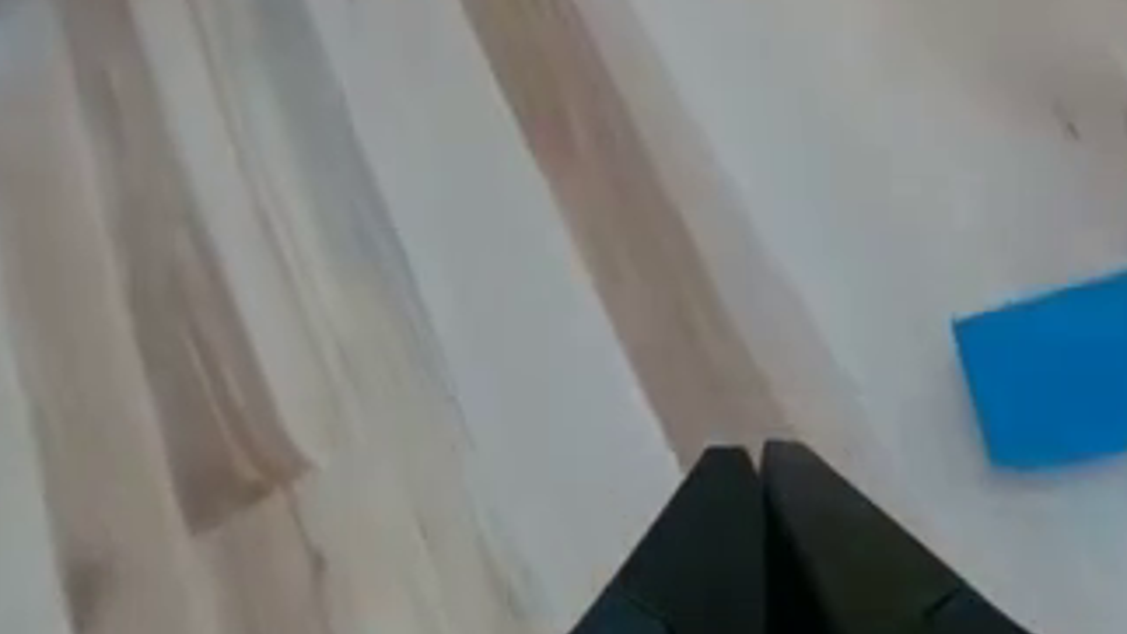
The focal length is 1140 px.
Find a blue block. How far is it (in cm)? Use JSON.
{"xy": [1076, 373], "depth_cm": 21.9}
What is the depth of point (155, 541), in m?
0.310
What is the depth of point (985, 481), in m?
0.238
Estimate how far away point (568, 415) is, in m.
0.277
